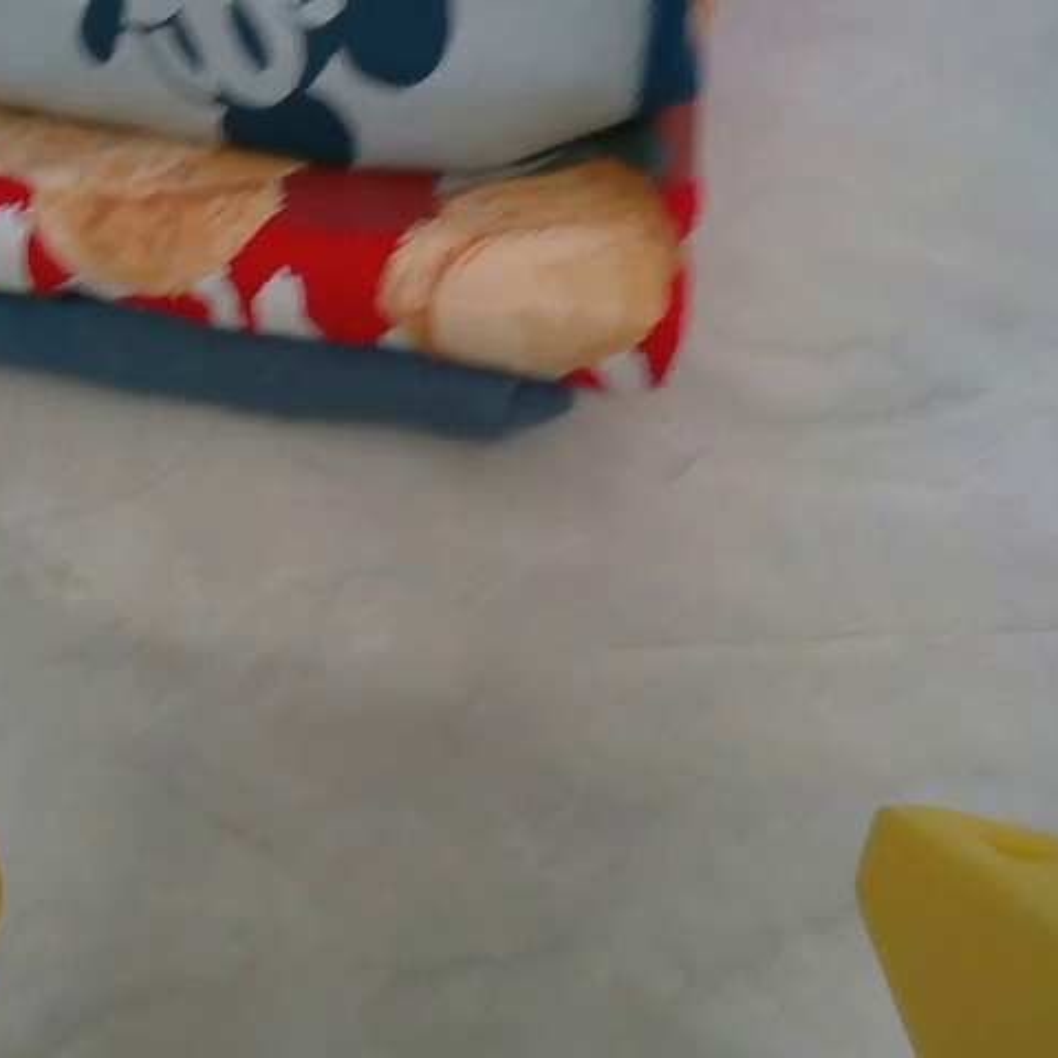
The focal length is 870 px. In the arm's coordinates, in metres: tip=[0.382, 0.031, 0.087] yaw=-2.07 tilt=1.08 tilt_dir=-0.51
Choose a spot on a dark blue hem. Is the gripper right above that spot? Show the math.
Dark blue hem: at (168, 366)
Where the gripper would land: (415, 968)
Error right in the image ≈ -0.057 m
Error up in the image ≈ 0.121 m
Image right, in the arm's axes = (cos(yaw), sin(yaw)) = (cos(-2.07), sin(-2.07)) = (-0.479, -0.878)
Image up, in the arm's axes = (-sin(yaw), cos(yaw)) = (0.878, -0.479)
Move = error right · image right + error up · image up = -0.057 · (-0.479, -0.878) + 0.121 · (0.878, -0.479) = (0.134, -0.008) m
New position = tip + move = (0.382, 0.031) + (0.134, -0.008) = (0.516, 0.023) m
Distance to move = √(0.134² + (-0.008)²) = 0.134 m
Lined up (within 0.02 m)? 0.134 ≥ 0.02, so no
